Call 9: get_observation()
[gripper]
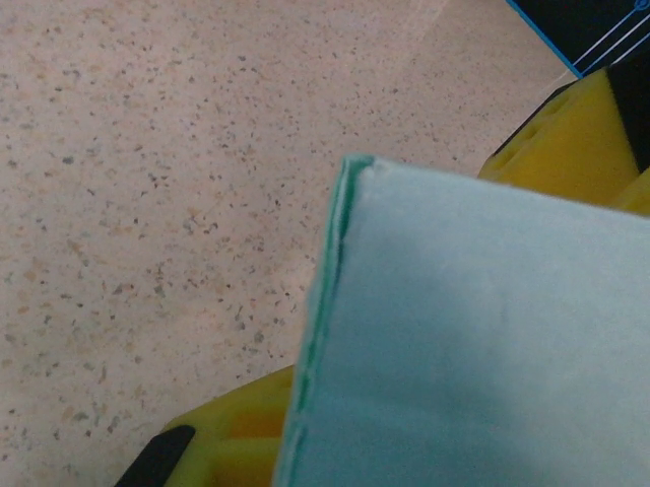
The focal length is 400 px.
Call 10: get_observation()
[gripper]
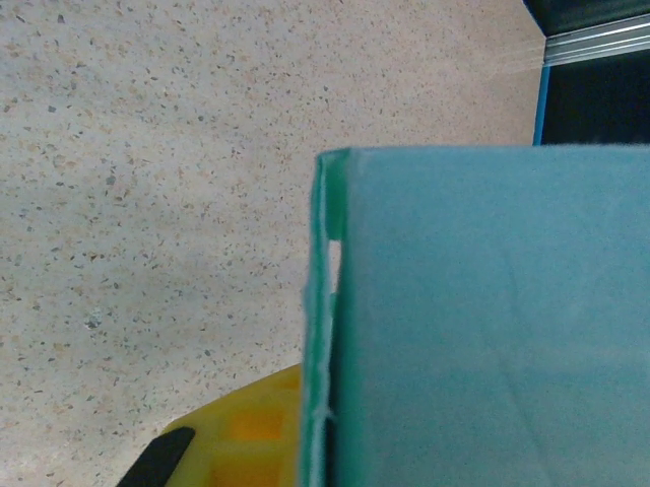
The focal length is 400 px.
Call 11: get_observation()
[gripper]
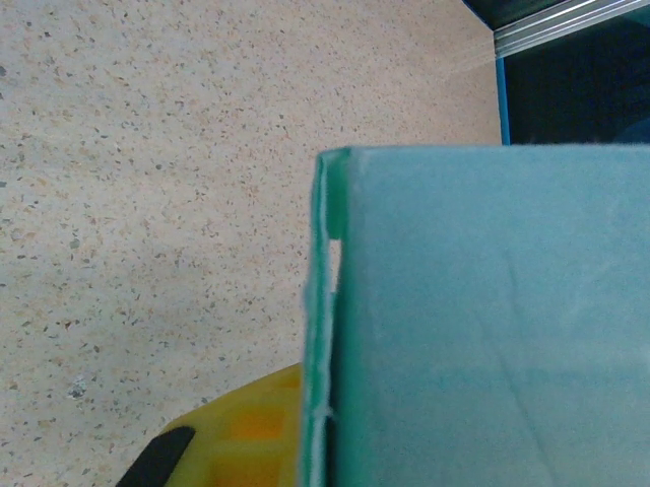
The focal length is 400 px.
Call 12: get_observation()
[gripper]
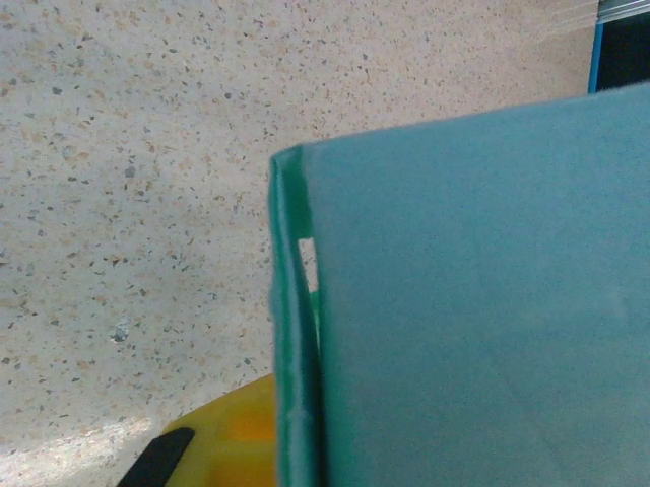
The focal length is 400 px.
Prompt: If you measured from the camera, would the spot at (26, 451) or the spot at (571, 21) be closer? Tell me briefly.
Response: The spot at (26, 451), by the look of it.

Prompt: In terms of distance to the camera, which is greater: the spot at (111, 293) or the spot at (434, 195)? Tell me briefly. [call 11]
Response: Looks like the spot at (111, 293).

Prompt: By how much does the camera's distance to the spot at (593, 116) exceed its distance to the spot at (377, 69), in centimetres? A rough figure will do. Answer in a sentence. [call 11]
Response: That's about 24 centimeters.

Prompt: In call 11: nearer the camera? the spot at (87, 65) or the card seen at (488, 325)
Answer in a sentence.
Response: The card seen at (488, 325) is in front.

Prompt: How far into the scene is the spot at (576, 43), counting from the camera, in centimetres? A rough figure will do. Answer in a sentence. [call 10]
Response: It's 67 centimeters away.

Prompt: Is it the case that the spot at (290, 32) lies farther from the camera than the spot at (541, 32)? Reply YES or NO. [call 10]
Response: NO

